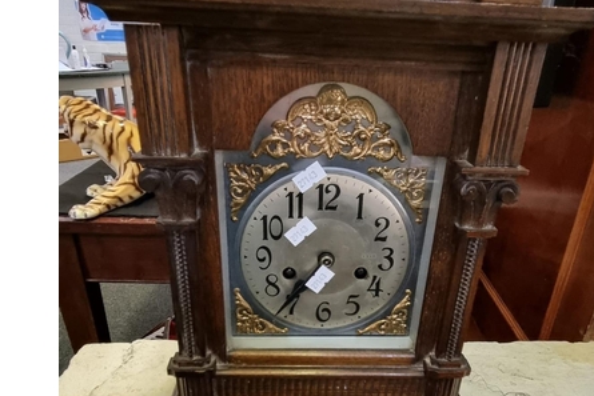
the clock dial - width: 14.4cm.
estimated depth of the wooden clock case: 35.8cm.
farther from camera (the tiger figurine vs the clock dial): The tiger figurine.
